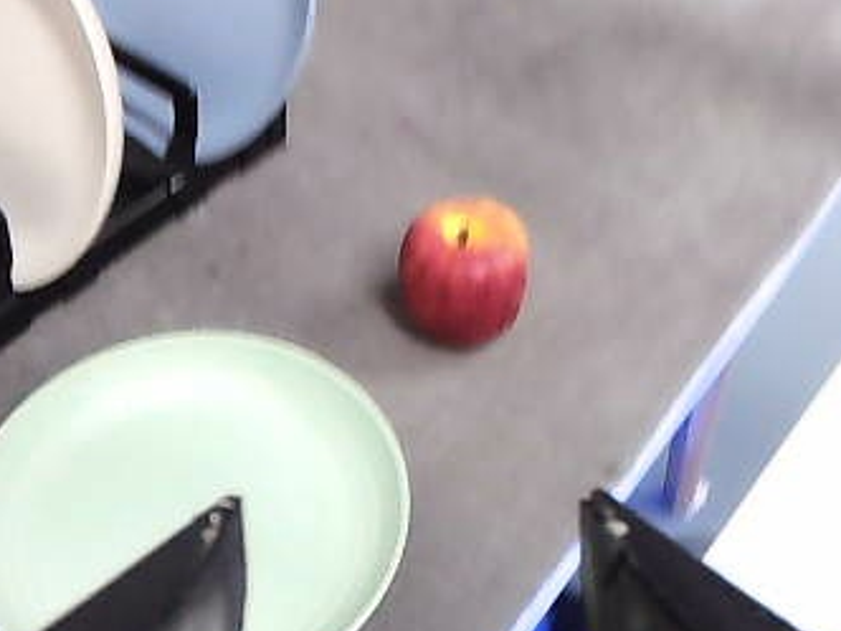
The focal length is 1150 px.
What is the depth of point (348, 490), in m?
0.555
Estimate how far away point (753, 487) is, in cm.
59.7
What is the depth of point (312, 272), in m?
0.662
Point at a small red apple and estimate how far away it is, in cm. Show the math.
Position in the image: (464, 249)
Endpoints: (463, 198), (463, 345)
Span in the image = 345 - 198 = 147 px
Real span ~ 7.9 cm
Depth = focal length * real span / span in the image = 1150 * 7.9 / 147 = 61.8 cm
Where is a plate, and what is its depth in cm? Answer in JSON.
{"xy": [155, 427], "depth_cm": 57.2}
